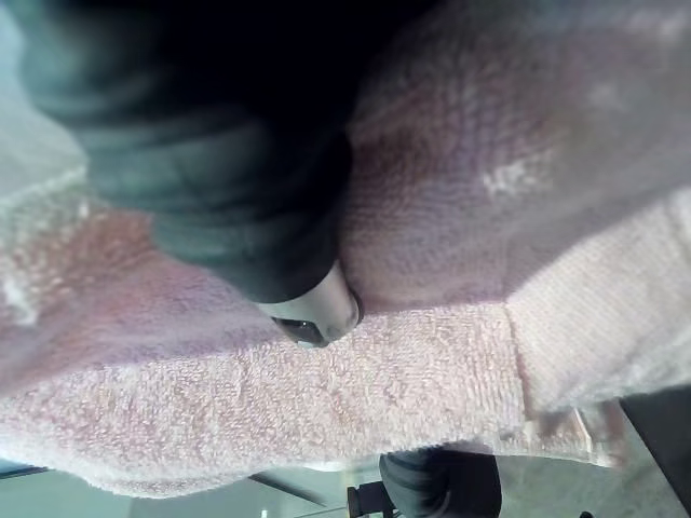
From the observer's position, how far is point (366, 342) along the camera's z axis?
0.11m

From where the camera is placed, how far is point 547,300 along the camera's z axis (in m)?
0.10

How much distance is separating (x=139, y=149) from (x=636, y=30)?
0.302ft

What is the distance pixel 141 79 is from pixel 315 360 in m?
0.10

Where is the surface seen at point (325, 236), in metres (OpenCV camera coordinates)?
(-0.002, -0.007, 0.066)

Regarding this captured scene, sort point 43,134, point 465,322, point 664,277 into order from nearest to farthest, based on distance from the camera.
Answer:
point 43,134 < point 664,277 < point 465,322

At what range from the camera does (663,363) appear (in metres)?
0.10

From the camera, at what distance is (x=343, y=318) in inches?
3.41

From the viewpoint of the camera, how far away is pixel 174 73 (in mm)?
37

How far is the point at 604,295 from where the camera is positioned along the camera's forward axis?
0.09 meters

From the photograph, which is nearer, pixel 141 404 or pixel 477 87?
pixel 477 87

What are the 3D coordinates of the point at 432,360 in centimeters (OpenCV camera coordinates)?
(3.1, 3.0, 10.6)

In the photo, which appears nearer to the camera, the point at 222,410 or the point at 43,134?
the point at 43,134

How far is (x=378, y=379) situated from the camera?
0.11 meters

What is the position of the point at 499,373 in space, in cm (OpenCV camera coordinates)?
(5.1, 3.3, 10.2)

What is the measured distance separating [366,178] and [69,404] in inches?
5.00

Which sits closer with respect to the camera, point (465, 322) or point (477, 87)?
point (477, 87)

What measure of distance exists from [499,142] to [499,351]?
6.5 cm

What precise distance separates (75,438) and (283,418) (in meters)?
0.07

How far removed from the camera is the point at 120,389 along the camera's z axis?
0.11m

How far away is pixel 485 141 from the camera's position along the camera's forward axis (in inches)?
2.79

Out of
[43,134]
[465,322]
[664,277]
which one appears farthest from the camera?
[465,322]

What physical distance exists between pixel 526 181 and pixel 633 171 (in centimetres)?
3.5
